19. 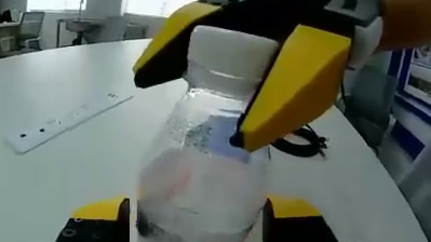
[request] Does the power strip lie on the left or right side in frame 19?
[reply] left
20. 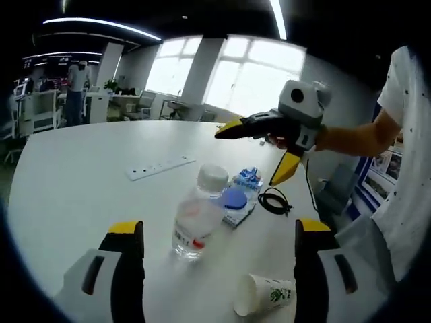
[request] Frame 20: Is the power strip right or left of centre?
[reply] left
